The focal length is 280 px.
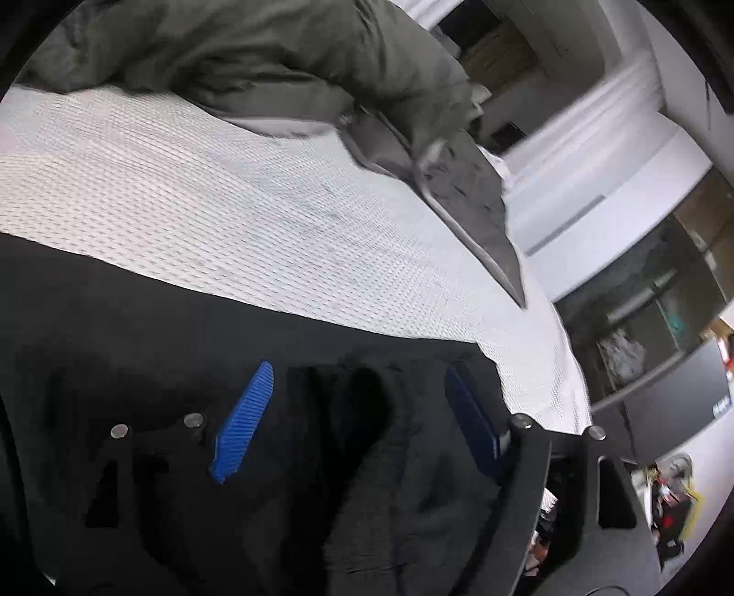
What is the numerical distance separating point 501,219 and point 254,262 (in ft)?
2.612

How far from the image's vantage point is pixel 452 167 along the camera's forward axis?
640mm

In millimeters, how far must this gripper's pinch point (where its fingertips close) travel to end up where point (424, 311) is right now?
228

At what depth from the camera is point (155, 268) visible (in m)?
0.157

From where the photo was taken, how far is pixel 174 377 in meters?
0.117

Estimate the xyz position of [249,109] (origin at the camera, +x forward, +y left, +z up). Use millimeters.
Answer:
(334, 160, 270)

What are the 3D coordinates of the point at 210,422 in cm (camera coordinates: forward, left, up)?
(7.1, 4.5, -3.9)

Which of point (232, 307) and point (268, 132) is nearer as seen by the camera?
point (232, 307)

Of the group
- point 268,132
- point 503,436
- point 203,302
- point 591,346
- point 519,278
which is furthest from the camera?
point 591,346

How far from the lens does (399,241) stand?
402mm

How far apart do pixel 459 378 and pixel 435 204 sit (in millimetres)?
540

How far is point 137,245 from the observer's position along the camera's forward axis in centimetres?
15.4

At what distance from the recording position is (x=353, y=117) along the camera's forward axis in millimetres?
507

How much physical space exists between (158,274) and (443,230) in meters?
0.514

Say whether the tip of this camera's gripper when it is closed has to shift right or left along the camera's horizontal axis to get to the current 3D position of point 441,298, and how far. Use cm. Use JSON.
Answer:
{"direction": "right", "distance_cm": 11.6}

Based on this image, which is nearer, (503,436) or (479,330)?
(503,436)

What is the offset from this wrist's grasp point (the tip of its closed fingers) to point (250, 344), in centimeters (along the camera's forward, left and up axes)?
(2.9, 6.4, 0.4)

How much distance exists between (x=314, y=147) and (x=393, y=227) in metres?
0.180

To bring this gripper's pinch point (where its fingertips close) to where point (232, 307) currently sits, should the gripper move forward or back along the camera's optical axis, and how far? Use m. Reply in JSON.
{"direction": "forward", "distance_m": 0.034}

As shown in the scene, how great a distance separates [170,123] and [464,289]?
496mm

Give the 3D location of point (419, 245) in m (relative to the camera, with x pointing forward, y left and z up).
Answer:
(0.437, -0.096, 0.074)

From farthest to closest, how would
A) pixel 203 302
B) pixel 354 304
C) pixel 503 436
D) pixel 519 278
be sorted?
pixel 519 278, pixel 354 304, pixel 203 302, pixel 503 436

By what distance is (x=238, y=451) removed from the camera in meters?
0.072

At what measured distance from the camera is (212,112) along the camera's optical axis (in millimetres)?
300

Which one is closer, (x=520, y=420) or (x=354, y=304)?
(x=520, y=420)

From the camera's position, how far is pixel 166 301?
0.134m

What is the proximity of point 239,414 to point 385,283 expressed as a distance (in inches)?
10.18
